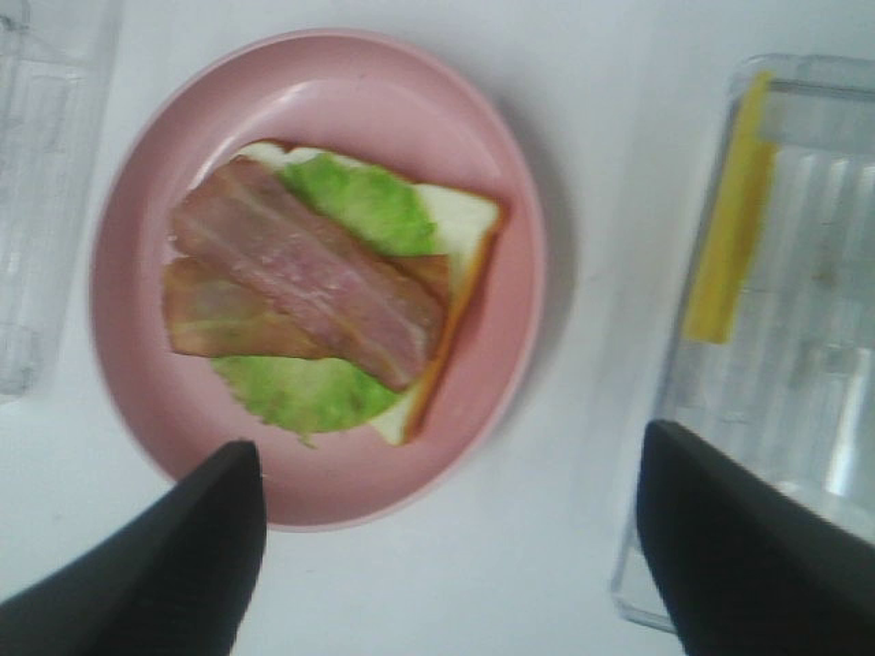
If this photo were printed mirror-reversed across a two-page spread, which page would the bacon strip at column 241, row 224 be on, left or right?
right

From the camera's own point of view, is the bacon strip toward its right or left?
left

